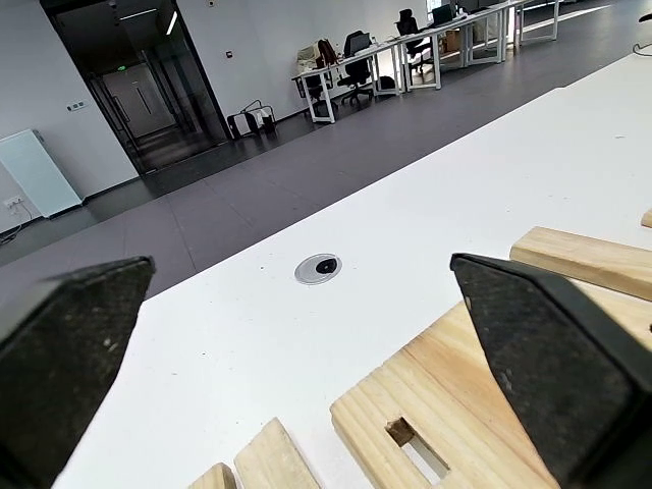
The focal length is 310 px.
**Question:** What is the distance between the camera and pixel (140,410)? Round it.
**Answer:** Approximately 29 cm

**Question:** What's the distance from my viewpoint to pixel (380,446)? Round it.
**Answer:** Approximately 18 cm

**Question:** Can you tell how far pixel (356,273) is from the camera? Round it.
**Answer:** Approximately 37 cm

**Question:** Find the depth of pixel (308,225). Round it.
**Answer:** Approximately 52 cm

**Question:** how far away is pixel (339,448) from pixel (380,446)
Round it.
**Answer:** Approximately 4 cm

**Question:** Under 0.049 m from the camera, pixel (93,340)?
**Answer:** No

